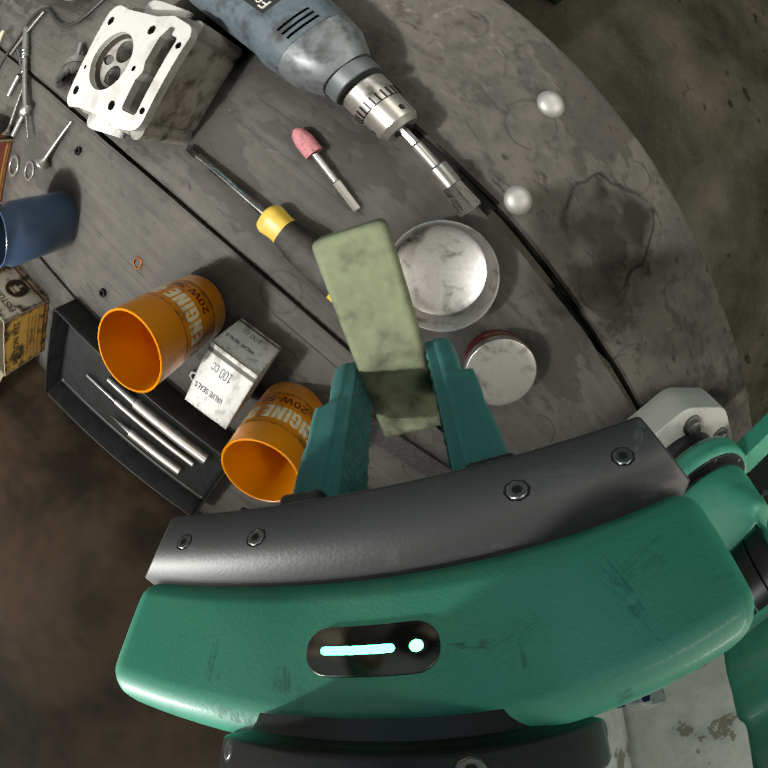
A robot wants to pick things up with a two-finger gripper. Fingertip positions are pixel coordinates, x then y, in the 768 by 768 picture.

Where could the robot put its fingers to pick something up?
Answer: [[313, 179], [342, 159]]

